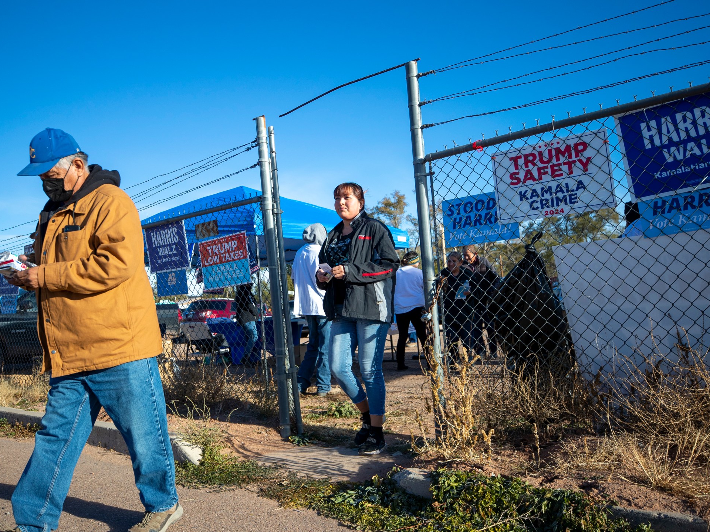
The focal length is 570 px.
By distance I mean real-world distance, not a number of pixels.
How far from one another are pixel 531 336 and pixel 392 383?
3398 mm

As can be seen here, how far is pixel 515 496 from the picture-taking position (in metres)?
2.65

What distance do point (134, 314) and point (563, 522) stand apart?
6.97 feet

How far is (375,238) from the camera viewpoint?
402cm

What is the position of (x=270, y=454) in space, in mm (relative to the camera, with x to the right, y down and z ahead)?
(-625, 1396, 4162)

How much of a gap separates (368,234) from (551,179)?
1.27 meters

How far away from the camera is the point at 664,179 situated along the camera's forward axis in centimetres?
308

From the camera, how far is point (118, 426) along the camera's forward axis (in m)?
2.63

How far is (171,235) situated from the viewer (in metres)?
5.85

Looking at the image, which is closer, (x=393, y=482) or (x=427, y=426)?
(x=393, y=482)

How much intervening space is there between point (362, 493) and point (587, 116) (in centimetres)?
243

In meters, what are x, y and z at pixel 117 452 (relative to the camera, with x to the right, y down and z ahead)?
(-1.92, 1.50, 4.48)

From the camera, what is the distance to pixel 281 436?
4651mm

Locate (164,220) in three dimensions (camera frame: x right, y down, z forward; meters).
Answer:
(-1.95, -0.47, 5.70)

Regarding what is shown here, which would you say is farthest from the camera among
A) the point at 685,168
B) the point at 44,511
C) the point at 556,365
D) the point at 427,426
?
the point at 427,426

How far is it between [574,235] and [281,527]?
96.7 inches

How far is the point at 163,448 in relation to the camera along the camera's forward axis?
2.66 metres

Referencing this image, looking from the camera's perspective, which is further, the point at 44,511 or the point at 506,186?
the point at 506,186

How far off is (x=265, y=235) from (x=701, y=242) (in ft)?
9.80

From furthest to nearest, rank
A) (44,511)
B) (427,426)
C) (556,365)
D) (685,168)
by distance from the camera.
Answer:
(427,426) → (556,365) → (685,168) → (44,511)

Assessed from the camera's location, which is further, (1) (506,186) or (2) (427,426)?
(2) (427,426)

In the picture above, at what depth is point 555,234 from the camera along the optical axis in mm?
3672

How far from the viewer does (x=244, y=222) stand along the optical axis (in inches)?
221
